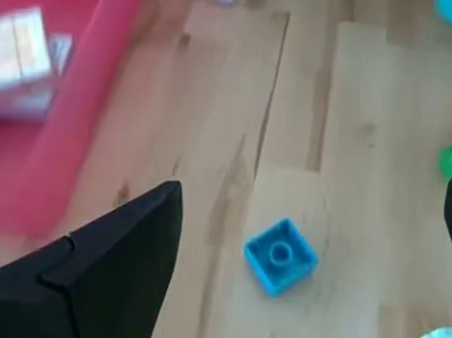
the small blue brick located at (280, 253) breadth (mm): 35
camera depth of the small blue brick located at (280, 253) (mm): 254
